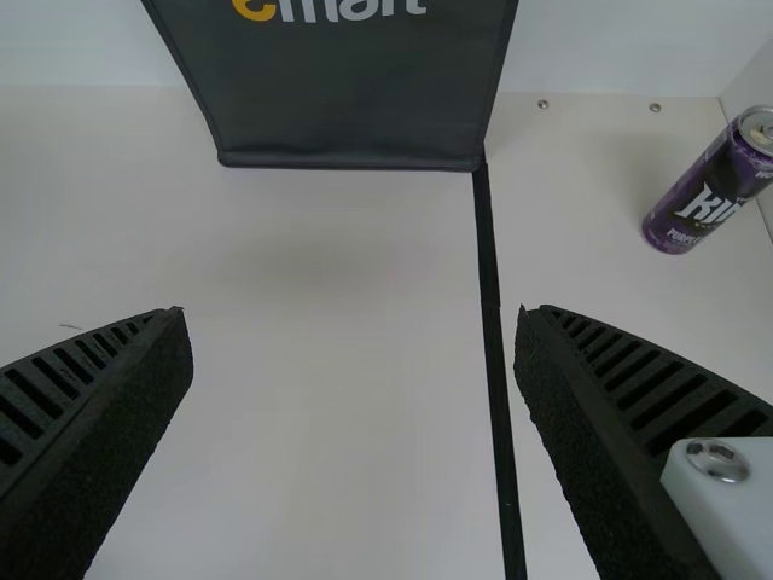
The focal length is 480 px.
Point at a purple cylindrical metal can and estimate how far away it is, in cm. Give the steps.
Position in the image: (733, 169)
Edges: (696, 162), (742, 204)
Span in pixels = √((742 - 696)² + (204 - 162)²) = 62 px
Real span ≈ 5.3 cm
Depth = focal length × real span / span in pixels = 480 × 5.3 / 62 = 41.0 cm
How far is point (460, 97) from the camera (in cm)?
45.5
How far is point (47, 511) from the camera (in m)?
0.064
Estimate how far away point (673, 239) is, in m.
0.478
